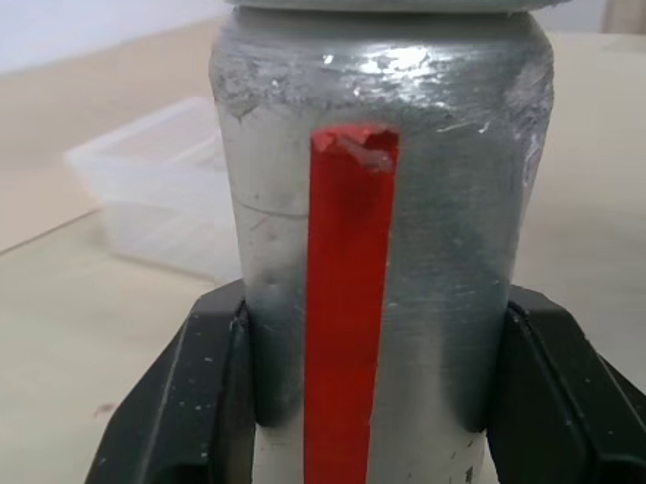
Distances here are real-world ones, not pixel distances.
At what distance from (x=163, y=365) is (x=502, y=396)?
0.047 metres

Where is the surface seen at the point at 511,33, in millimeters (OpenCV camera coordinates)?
(21, -23, 64)

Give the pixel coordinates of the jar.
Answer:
(373, 276)

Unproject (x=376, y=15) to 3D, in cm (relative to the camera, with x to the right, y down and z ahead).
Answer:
(0.6, -2.4, 6.2)

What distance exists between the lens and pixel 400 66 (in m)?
0.061

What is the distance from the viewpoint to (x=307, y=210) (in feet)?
0.221

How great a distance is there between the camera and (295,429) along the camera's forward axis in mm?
82

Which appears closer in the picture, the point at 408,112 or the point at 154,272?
the point at 408,112

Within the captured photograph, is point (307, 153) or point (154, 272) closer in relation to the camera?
point (307, 153)

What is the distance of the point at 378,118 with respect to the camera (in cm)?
6.2

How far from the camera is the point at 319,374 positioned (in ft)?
0.227

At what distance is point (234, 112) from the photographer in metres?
0.070

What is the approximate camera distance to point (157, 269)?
0.234 meters

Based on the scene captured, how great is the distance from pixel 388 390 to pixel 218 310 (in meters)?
0.026

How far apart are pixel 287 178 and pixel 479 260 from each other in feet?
0.082

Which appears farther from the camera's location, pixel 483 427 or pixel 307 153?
pixel 483 427

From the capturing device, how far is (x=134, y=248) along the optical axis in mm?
237

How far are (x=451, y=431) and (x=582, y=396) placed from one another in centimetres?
2.1
